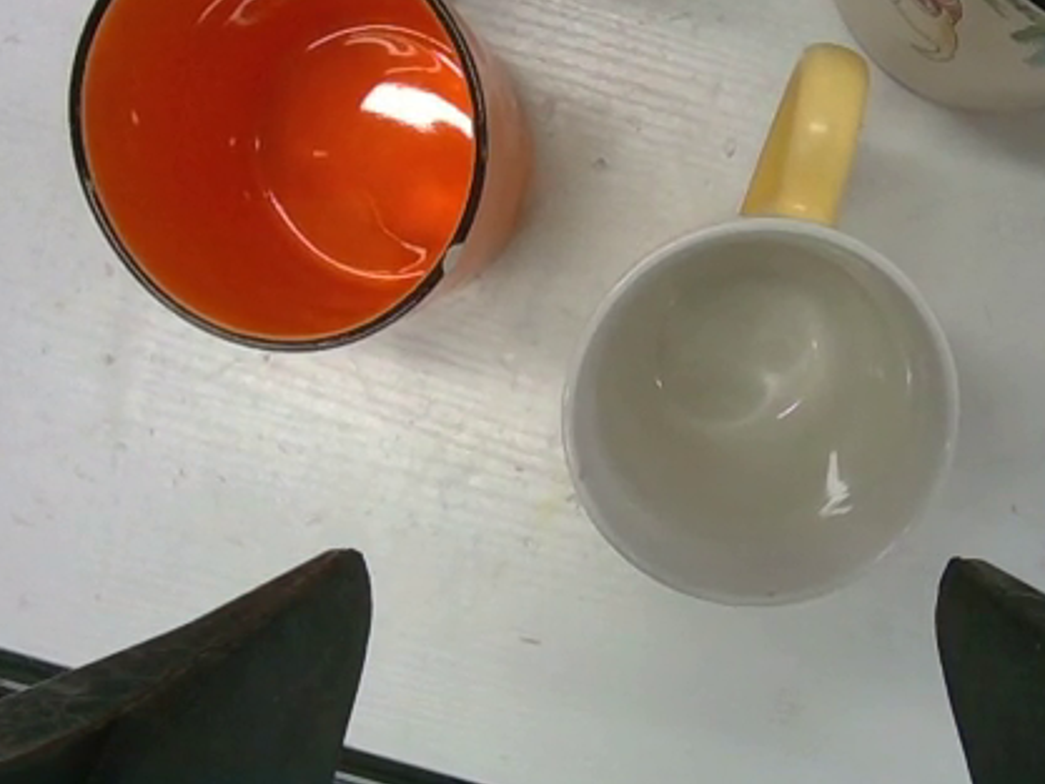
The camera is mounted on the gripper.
Looking at a see-through print of this image from the printed side, is the handle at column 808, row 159 to the right or left of the orange mug?

right

Where should a highlight box go to cover the orange mug, right or left?

left

Which half of the picture would contain the handle, right or left, after a flip that keeps the top and bottom edges where they are?

left

